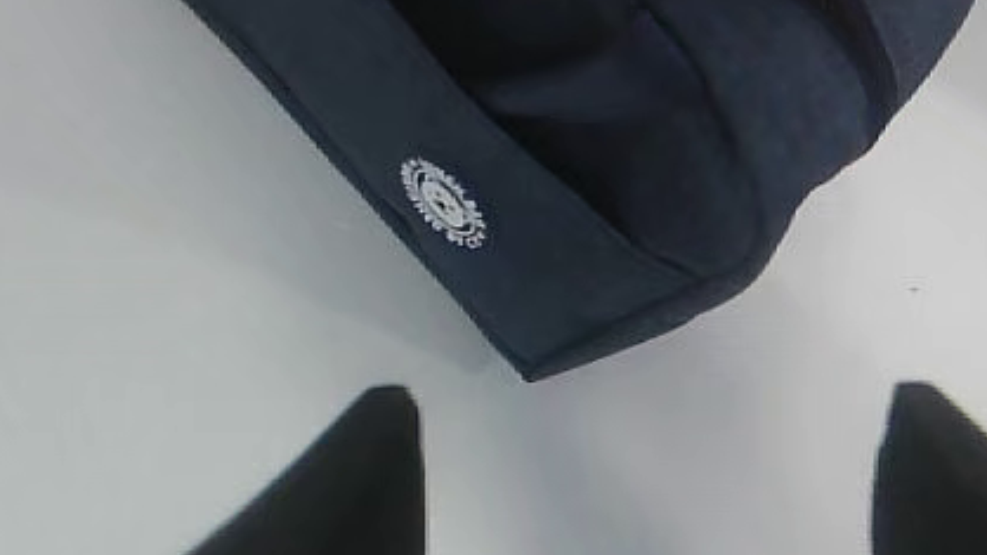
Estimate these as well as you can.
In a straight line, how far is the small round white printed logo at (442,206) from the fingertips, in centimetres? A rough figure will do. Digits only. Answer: 24
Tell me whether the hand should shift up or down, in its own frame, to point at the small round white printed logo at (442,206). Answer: down
